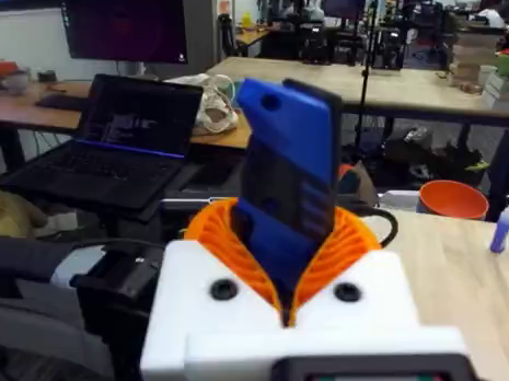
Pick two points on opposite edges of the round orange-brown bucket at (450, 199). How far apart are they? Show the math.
Physical size ≈ 14.9 cm
Edges: (419, 194), (487, 203)
Size in the image = √((487 − 419)² + (203 − 194)²) = 69 px
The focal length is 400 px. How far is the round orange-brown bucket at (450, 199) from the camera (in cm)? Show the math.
Depth = focal length × physical size / size in the image = 400 × 14.9 / 69 = 86.4 cm
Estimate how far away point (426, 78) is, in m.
2.46
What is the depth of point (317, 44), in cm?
267.7
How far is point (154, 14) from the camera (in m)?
1.60
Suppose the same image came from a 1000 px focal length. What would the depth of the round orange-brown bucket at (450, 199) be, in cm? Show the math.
Depth = focal length × physical size / size in the image = 1000 × 14.9 / 69 = 215.9 cm
